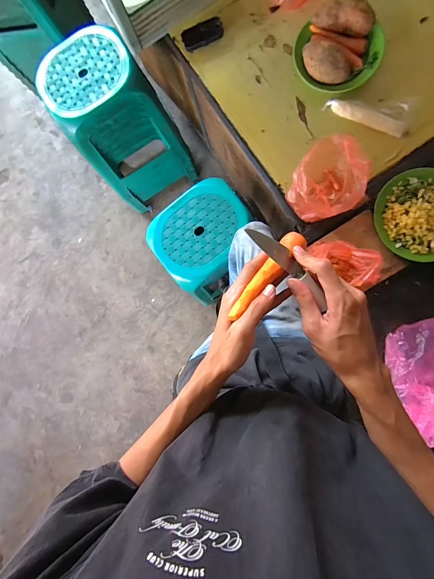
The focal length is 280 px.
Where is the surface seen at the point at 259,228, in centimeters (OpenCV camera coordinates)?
(10.8, -15.4, 69.6)

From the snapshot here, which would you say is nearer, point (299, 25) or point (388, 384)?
point (388, 384)

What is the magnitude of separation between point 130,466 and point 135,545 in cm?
17.2

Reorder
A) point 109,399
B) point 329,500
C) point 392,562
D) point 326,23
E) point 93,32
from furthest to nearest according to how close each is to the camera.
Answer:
point 109,399
point 93,32
point 326,23
point 329,500
point 392,562

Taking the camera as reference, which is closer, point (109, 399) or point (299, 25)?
point (299, 25)

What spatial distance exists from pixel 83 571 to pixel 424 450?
1.173 ft

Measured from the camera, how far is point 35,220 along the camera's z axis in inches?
64.62

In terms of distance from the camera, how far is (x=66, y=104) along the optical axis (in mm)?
869

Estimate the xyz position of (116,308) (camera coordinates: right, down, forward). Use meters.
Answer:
(-0.572, 0.107, 1.576)

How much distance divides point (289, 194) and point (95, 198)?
1305 mm

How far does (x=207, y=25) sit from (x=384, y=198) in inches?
26.13

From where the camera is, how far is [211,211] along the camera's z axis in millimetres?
852

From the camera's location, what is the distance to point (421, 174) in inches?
25.54

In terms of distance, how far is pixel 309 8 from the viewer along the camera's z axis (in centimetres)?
74.0

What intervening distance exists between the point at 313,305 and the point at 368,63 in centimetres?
73.5

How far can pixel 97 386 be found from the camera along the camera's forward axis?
1.57m

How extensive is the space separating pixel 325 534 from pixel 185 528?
0.11 meters

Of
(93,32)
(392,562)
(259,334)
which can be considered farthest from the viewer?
(93,32)

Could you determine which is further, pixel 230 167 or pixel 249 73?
pixel 230 167

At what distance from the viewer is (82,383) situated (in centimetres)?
160.0

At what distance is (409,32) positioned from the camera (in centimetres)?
72.0

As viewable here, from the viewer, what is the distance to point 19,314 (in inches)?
64.81

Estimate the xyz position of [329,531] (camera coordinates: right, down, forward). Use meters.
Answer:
(0.090, 0.193, 0.221)
